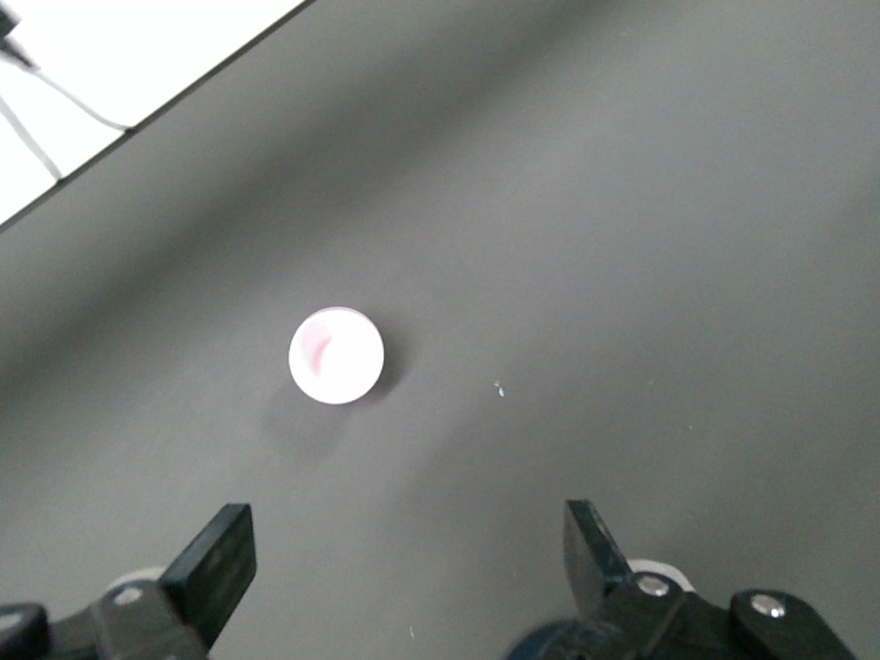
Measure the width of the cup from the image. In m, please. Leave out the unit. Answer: 0.078
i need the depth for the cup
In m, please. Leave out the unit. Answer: 0.471
